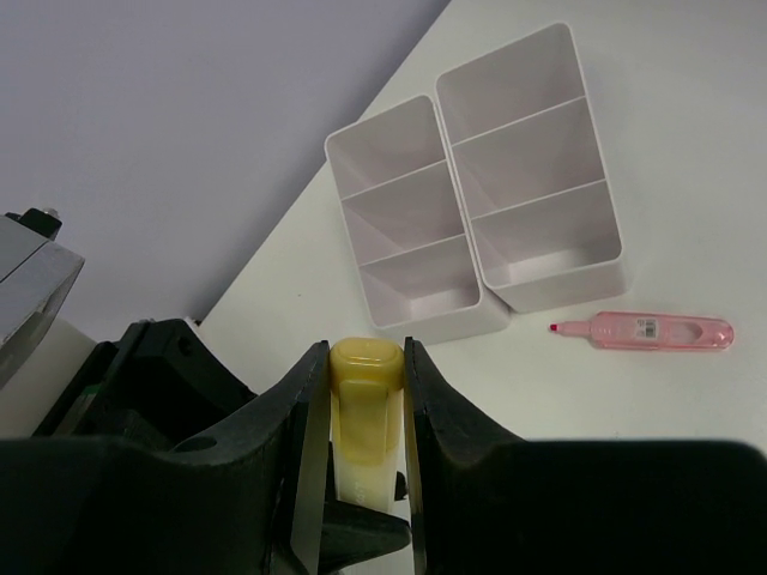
[request] At what distance from the camera does the pink marker appear (centimetres)?
[reply] 34
